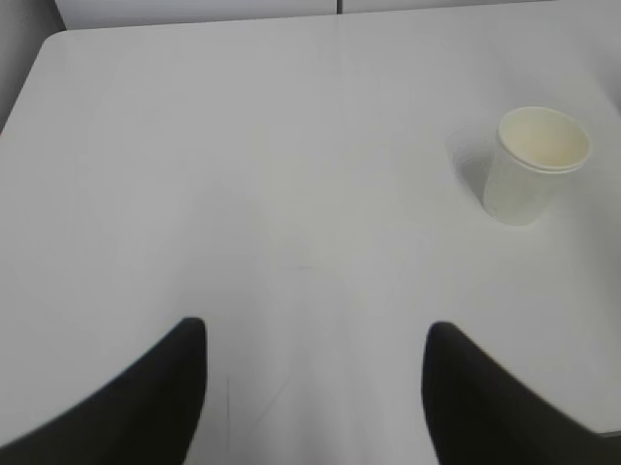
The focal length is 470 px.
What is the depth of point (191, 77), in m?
0.57
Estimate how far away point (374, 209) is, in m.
0.44
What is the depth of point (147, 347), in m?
0.36
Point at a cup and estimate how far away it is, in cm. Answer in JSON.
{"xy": [544, 145], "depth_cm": 38.8}
